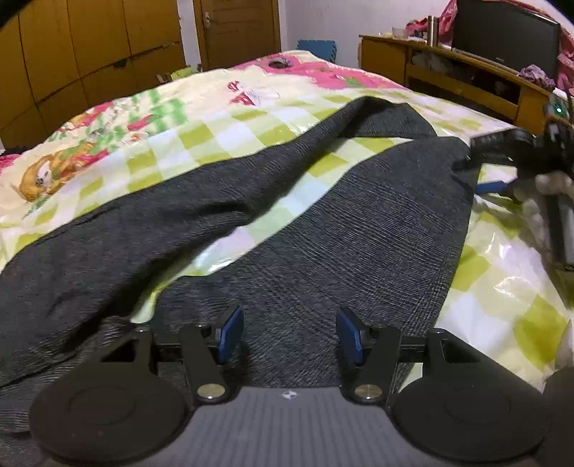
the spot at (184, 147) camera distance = 40 centimeters.
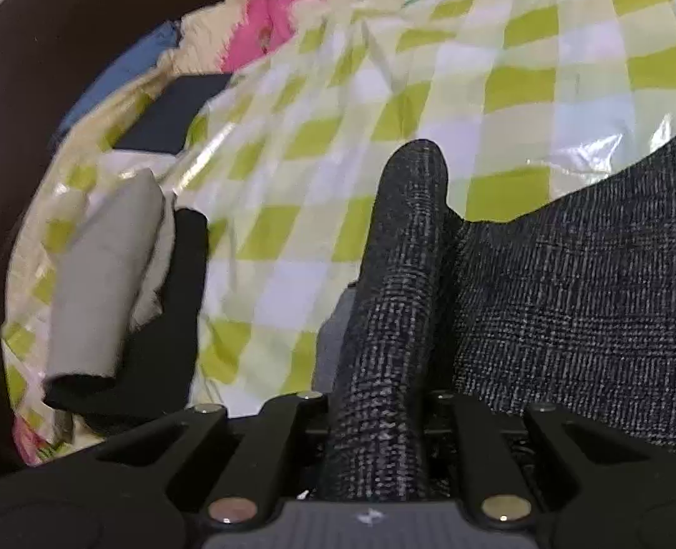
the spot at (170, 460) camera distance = 7 centimeters.
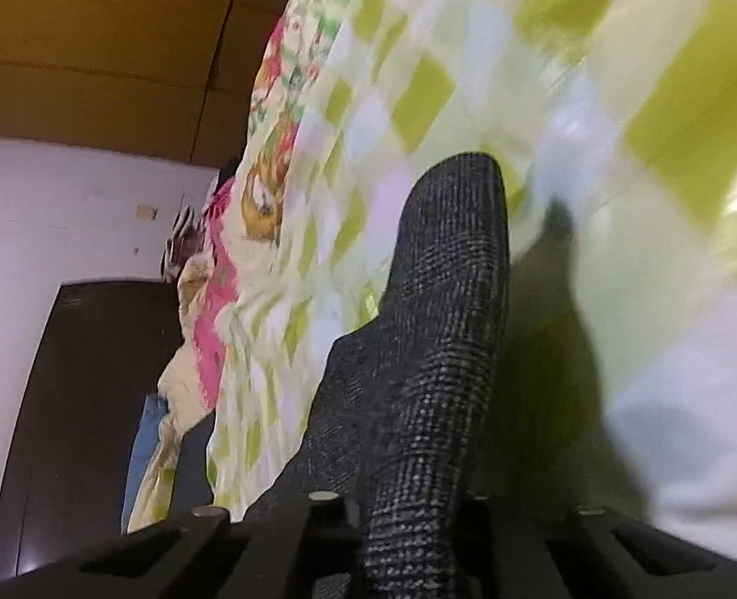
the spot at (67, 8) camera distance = 174 centimeters.
